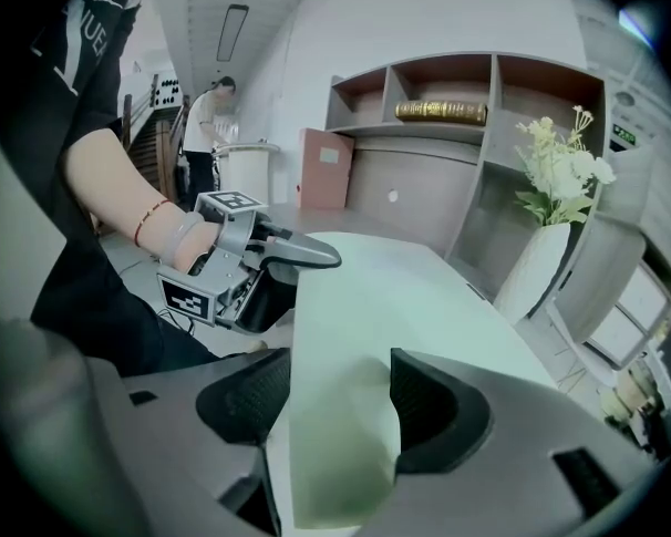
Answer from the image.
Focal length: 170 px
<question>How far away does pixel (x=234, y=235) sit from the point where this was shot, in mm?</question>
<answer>144 millimeters.</answer>
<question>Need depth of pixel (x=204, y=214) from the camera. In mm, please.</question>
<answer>165 millimeters.</answer>
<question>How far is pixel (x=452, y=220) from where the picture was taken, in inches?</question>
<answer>17.5 inches.</answer>
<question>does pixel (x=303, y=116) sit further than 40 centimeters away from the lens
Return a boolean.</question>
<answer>True</answer>
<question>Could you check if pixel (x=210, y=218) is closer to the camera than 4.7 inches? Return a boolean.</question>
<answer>False</answer>
